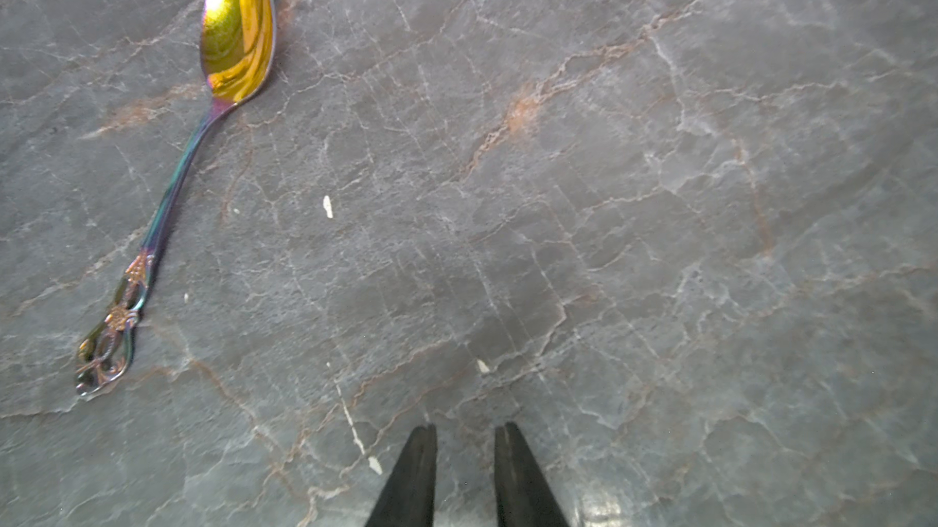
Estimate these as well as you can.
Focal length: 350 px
- What vertical correction in the tool frame aligns the tool tip with the spoon located at (240, 16)? Answer in a sentence.
- To line the gripper up with the spoon located at (240, 16) in its own frame, it must move 4in up.
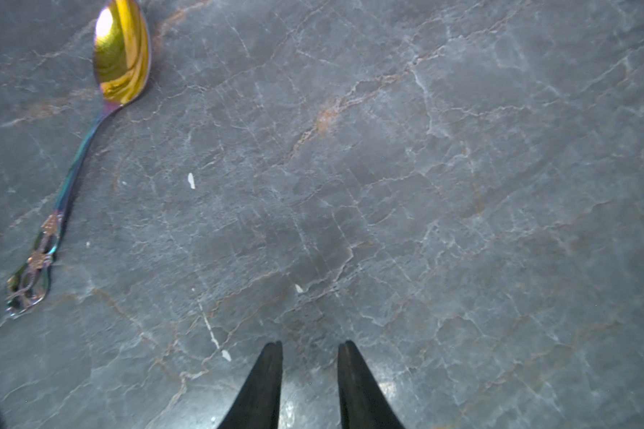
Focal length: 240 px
- What vertical correction in the tool frame aligns the tool tip with the spoon located at (122, 38)? Answer in a sentence.
- To line the gripper up with the spoon located at (122, 38) in its own frame, it must move 4in up.
